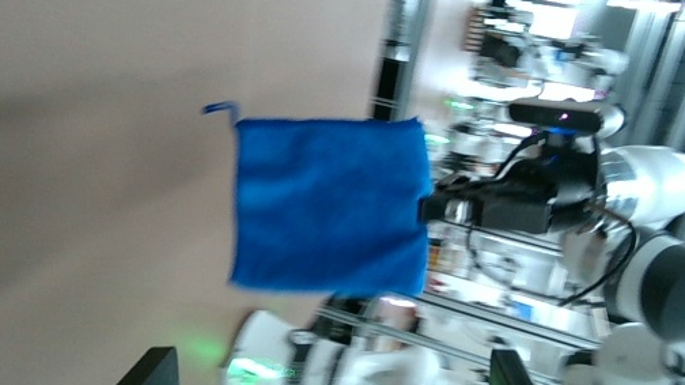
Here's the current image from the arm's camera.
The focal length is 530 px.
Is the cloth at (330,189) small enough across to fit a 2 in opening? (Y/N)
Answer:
N
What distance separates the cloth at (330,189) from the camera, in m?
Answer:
0.447 m
